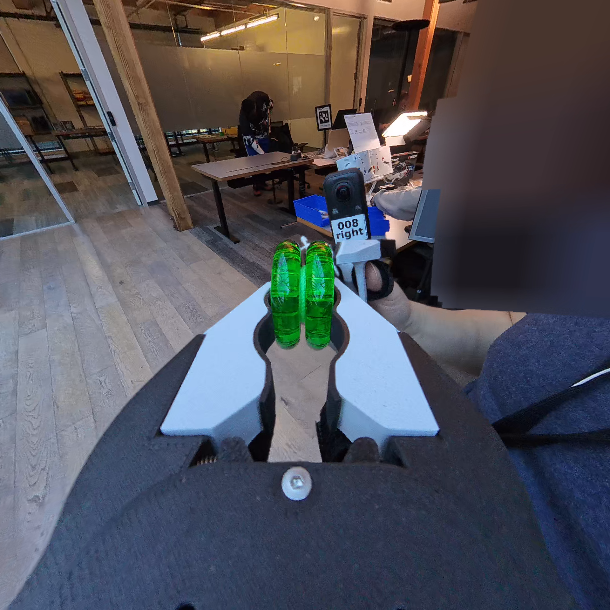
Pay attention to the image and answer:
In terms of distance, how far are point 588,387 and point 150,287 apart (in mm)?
2695

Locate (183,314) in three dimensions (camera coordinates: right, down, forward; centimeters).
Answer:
(-96.9, 7.5, 204.7)

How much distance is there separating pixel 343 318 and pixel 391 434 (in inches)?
1.86

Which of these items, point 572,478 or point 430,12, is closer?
point 572,478

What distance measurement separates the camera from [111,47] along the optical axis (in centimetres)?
224.3

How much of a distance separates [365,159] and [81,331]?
7.980ft

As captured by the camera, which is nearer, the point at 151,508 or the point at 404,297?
the point at 151,508

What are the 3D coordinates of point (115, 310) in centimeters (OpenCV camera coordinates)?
(-155.4, 4.6, 209.5)

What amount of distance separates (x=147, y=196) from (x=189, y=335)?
3248 mm

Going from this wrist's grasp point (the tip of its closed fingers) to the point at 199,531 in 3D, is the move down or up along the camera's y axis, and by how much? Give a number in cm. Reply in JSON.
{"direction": "down", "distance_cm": 5.3}

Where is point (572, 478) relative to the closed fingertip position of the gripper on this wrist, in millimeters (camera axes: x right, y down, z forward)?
(165, 121, 4)

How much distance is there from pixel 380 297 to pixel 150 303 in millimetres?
2366

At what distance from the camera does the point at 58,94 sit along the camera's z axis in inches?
168.16

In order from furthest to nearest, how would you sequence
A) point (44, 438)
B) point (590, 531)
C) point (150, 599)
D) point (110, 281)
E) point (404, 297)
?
1. point (110, 281)
2. point (44, 438)
3. point (404, 297)
4. point (590, 531)
5. point (150, 599)

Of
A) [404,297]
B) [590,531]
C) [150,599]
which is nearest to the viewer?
[150,599]

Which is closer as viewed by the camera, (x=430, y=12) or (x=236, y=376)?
(x=236, y=376)

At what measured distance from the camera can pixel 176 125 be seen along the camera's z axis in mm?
3829

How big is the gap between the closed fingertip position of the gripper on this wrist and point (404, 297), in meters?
0.175

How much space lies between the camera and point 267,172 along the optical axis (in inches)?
105.74

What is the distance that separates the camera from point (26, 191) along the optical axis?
183.89 inches

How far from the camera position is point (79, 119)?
475.5 cm

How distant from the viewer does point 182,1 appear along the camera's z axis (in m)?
3.238

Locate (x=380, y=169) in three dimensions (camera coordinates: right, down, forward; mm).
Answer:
(559, -1010, 1904)

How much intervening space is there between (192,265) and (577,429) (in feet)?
9.315

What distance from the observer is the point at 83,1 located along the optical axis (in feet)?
9.245

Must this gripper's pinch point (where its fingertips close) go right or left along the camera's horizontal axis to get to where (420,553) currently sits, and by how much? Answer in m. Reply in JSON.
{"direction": "right", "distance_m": 0.019}

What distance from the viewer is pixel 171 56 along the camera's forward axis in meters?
3.420
